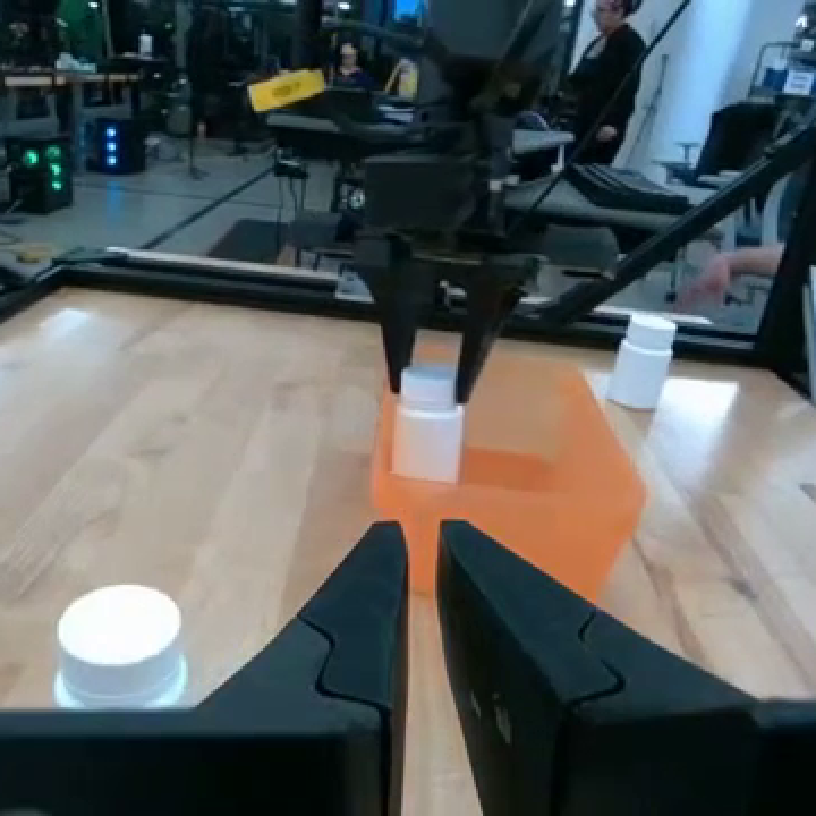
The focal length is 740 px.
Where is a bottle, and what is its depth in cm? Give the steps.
Position in the image: (429, 411)
Edge pixels: (397, 420), (463, 426)
Size in pixels = sqrt((463 - 397)^2 + (426 - 420)^2) = 66 px
Real size ≈ 3.7 cm
Distance from the camera = focal length * real size / size in pixels = 740 * 3.7 / 66 = 41.5 cm
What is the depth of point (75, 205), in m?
4.382
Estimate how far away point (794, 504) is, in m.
0.477
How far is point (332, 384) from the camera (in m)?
0.588
